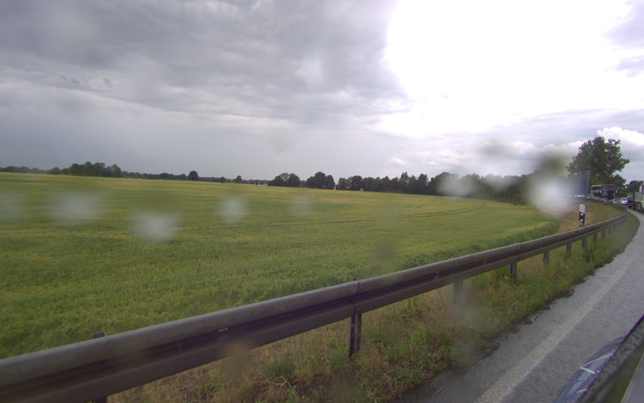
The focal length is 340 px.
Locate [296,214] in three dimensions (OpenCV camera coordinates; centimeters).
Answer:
(-247, 119, 3310)

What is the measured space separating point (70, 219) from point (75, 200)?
17.8 metres

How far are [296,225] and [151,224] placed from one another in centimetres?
882

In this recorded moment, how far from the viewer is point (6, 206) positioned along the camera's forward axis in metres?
25.5

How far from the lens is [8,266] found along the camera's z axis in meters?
9.11

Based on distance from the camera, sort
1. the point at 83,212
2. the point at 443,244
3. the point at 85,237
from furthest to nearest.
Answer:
the point at 83,212 > the point at 443,244 > the point at 85,237

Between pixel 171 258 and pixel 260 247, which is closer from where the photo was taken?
pixel 171 258

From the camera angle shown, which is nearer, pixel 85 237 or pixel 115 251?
pixel 115 251

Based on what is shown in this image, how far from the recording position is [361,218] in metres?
31.5

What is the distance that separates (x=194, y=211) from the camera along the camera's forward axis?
1200 inches

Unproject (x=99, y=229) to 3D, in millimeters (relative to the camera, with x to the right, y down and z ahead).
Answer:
(-11207, 1368, 17074)

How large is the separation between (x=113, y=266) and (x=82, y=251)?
262cm

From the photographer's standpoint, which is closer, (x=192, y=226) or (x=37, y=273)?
(x=37, y=273)

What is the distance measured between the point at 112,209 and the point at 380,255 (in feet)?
80.8

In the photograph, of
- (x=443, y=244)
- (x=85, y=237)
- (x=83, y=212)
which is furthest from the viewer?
(x=83, y=212)

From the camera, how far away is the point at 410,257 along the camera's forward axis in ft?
41.4

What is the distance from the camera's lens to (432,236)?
778 inches

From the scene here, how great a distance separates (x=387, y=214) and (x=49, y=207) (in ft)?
104

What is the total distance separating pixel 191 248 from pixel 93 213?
647 inches

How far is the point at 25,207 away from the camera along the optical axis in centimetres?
2552

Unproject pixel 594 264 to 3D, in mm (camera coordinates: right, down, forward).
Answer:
(5868, 1298, 7436)

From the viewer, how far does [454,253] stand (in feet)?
45.2

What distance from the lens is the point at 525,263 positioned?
7.99m
